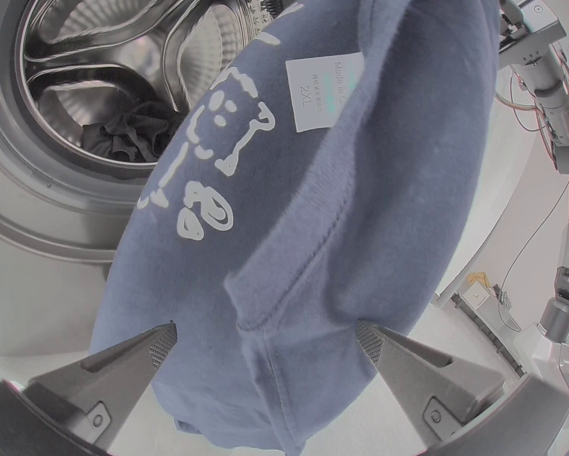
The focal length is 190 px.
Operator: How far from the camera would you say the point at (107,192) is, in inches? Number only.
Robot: 5.0
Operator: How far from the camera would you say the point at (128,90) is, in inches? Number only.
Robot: 9.3
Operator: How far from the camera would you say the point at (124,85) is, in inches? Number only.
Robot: 9.0
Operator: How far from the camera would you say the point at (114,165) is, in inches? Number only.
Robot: 6.3
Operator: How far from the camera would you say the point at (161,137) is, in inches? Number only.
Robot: 10.1
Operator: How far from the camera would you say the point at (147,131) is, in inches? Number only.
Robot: 9.3
